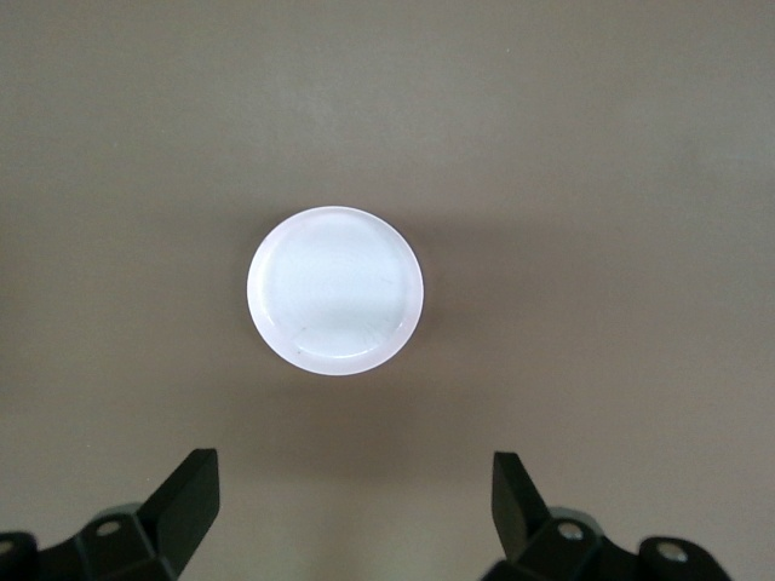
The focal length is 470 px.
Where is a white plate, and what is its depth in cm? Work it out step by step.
Location: (334, 279)
Edges: (247, 291), (423, 291)
Size in pixels = 423 - 247 = 176 px
Real size ~ 18.5 cm
Depth = focal length * real size / size in pixels = 470 * 18.5 / 176 = 49.4 cm
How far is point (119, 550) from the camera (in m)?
0.099
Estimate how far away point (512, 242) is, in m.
0.504
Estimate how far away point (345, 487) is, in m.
0.570
